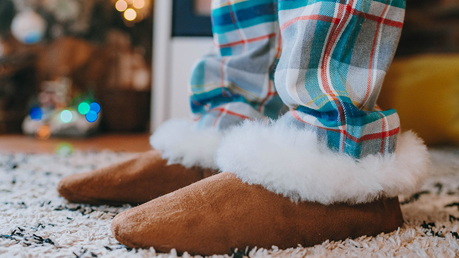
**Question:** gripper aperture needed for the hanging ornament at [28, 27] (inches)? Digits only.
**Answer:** 3.3

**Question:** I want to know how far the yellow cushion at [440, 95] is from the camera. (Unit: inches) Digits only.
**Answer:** 39.6

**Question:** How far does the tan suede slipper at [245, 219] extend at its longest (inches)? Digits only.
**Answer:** 10.1

